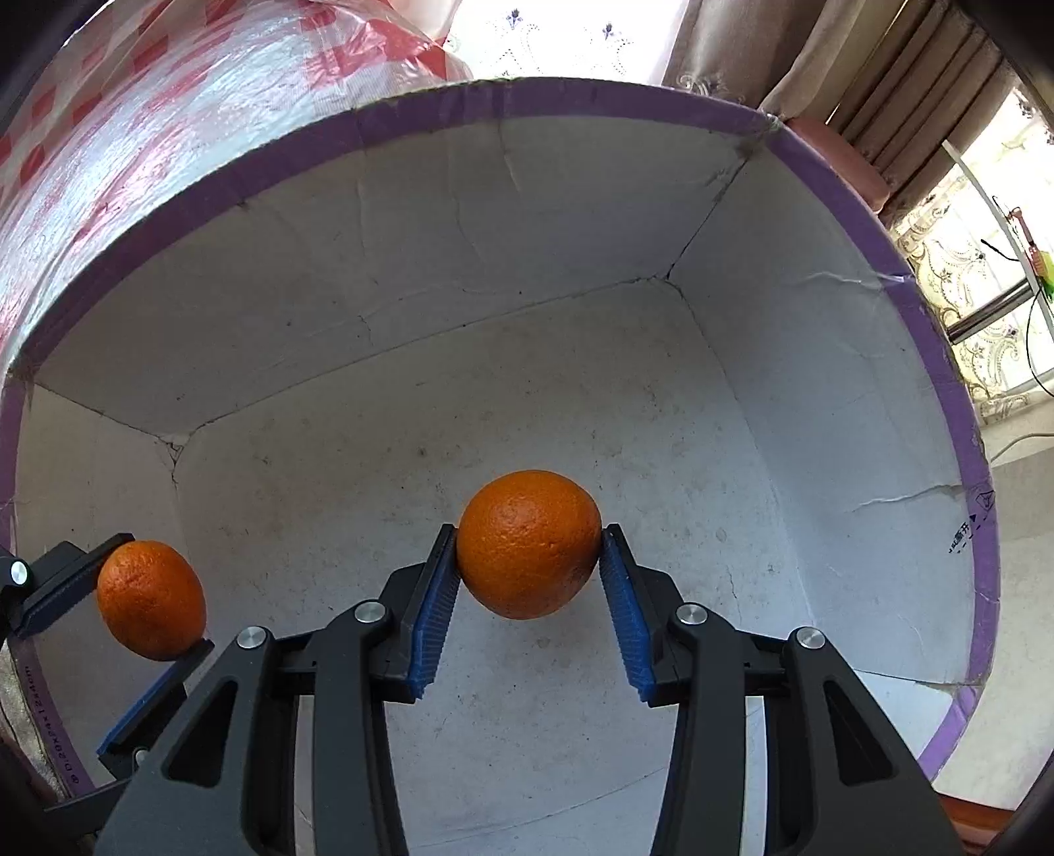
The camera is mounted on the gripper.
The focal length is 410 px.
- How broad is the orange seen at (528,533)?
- approx. 3.8 cm
